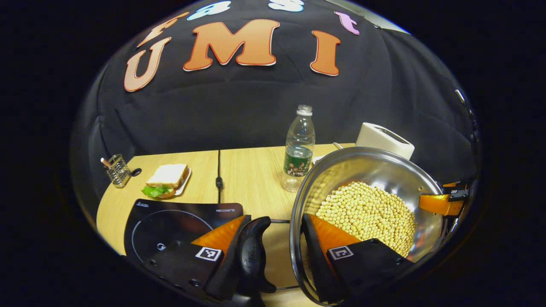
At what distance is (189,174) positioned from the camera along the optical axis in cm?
35.1

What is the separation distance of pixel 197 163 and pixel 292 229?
0.433 meters

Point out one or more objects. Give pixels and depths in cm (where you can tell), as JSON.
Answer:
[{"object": "plate", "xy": [182, 186], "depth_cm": 29.6}, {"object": "plastic bottle", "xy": [298, 149], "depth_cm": 27.8}, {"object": "wire utensil holder", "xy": [118, 170]}, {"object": "black induction cooktop", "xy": [170, 221], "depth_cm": 16.9}, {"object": "steel pot", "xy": [371, 166], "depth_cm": 19.7}]

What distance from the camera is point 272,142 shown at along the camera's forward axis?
569 mm

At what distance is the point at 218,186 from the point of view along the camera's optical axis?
30.9 cm

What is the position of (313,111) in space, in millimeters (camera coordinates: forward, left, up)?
(517, -168, 204)

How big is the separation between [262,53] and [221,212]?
0.536 meters

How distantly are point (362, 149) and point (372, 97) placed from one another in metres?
0.589

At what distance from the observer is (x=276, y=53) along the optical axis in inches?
13.61

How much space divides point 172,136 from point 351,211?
0.655m

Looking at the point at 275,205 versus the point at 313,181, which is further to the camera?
the point at 275,205

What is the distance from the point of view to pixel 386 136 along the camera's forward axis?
29.4 cm

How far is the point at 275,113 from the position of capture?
493 mm

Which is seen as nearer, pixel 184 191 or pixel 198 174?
pixel 184 191

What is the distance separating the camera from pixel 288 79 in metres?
0.420

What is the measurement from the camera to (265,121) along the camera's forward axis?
506mm

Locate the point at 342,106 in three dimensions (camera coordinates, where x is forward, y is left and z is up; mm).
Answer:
(521, -317, 249)

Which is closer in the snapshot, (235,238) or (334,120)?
(235,238)
